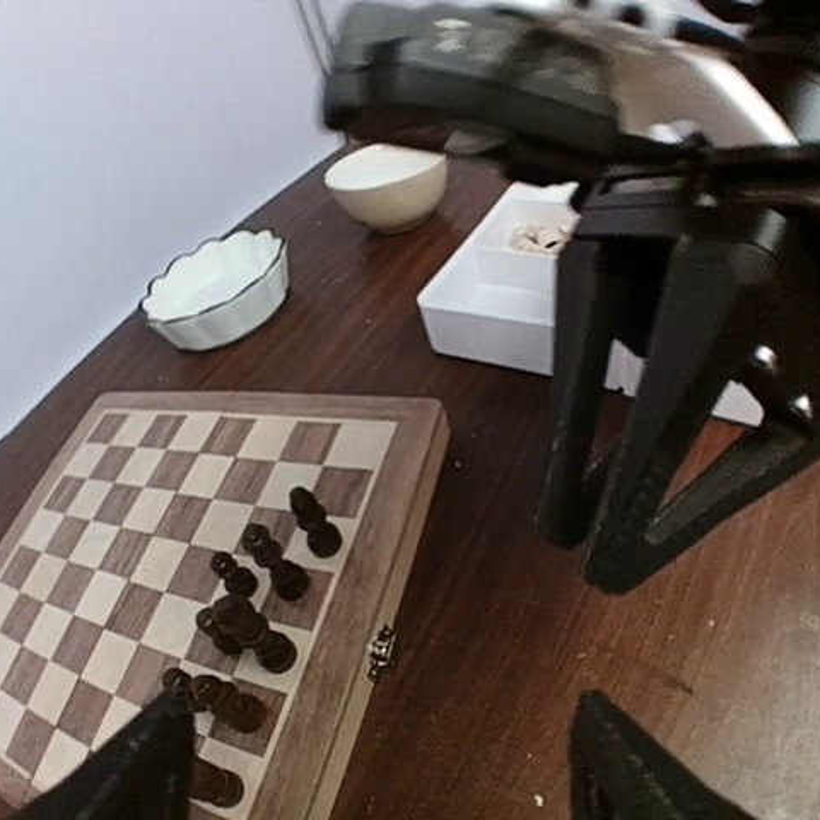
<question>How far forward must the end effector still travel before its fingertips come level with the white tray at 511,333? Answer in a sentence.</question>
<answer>The along-axis distance from the fingertips to the white tray at 511,333 works out to 26.4 centimetres.</answer>
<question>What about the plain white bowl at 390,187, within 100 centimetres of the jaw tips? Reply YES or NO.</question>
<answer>YES</answer>
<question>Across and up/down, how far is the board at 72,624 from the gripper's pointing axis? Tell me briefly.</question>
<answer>You'd move 17.4 centimetres to the left and 12.9 centimetres down.</answer>
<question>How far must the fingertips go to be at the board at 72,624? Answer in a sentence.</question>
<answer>Distance from the claw tips to the board at 72,624 is estimated at 26.1 centimetres.</answer>
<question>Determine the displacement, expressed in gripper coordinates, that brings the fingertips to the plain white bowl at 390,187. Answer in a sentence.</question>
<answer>The gripper should go 0.5 centimetres to the right, 8.3 centimetres up and 43.9 centimetres forward.</answer>
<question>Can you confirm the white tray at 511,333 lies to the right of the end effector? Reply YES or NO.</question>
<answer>YES</answer>
